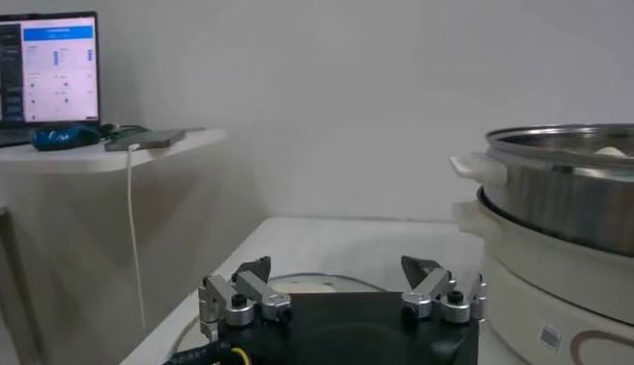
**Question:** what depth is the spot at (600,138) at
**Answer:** Roughly 17.0 in.

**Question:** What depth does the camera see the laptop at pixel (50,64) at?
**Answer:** Close to 26.9 in.

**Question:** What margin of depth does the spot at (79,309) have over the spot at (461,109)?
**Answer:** by 13.9 in

